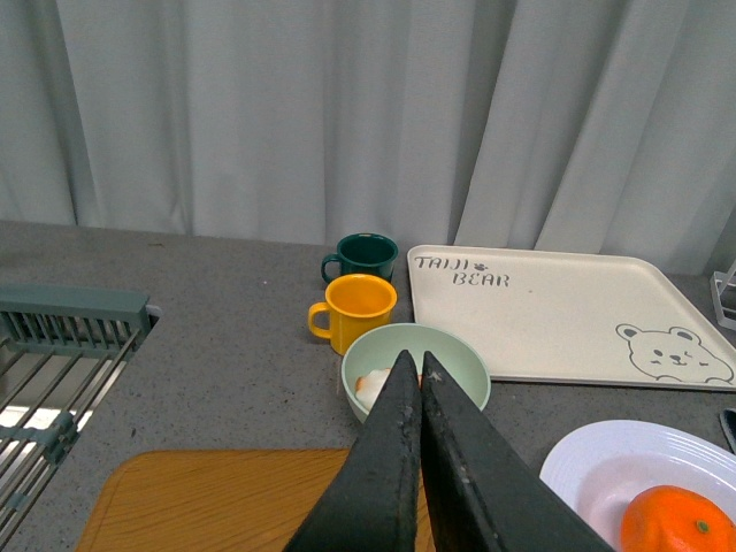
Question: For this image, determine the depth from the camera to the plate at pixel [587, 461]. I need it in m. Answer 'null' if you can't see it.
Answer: 0.384

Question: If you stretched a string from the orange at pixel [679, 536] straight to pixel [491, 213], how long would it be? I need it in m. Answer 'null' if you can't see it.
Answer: 0.453

